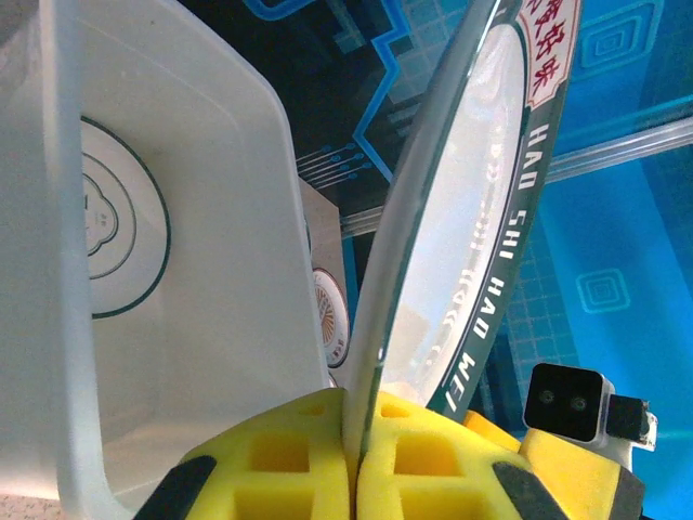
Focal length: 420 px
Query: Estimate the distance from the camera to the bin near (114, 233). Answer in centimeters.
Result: Estimated at 39.6 cm.
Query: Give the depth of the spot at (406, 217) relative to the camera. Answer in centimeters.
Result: 6.5 cm or so.
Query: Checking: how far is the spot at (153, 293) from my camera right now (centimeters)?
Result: Around 43.1 cm.
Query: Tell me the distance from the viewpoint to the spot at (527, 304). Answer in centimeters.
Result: Maybe 80.7 cm.
